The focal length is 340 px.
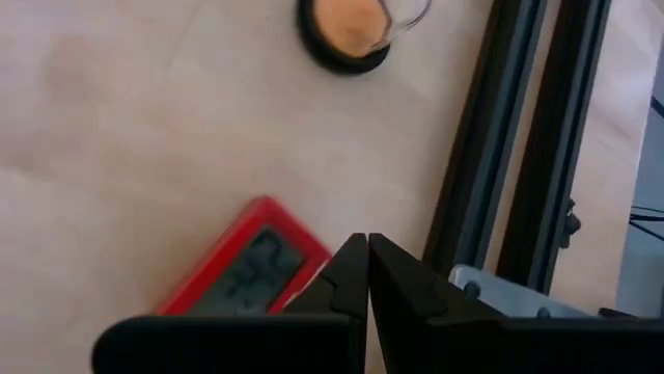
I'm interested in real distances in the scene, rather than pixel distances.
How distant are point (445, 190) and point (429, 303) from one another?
116mm

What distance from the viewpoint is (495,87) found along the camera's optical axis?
0.562ft

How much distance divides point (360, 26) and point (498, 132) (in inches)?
3.53

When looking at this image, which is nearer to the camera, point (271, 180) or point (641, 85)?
point (271, 180)

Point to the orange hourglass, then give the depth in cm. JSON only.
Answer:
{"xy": [353, 30], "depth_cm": 13.7}

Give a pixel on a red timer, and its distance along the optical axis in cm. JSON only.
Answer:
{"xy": [249, 272], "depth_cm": 12.0}

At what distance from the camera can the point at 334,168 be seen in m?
0.147

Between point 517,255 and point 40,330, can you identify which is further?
point 517,255

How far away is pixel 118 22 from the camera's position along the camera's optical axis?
0.113 metres

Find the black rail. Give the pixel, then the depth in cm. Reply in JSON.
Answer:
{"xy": [542, 145], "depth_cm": 19.3}

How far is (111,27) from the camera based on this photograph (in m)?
0.112

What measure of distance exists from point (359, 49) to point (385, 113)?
32mm

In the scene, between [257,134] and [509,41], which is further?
[509,41]

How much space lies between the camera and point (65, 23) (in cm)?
10.7

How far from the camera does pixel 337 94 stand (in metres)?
0.148

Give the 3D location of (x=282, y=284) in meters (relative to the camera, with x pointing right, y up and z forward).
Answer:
(-0.019, -0.036, 0.126)

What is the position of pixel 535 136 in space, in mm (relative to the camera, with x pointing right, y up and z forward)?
(119, 30, 197)

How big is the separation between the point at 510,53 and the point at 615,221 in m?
0.164

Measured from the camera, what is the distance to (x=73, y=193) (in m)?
0.108

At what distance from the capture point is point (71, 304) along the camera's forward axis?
4.23 inches
